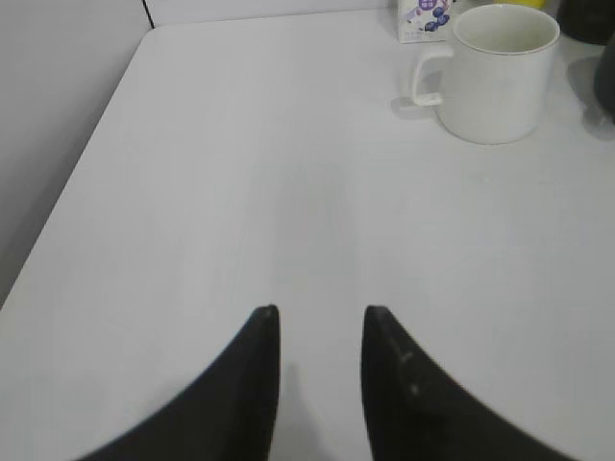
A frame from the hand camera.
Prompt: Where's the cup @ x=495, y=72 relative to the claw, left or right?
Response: right

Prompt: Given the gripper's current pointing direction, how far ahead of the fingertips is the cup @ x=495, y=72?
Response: 10.8 in

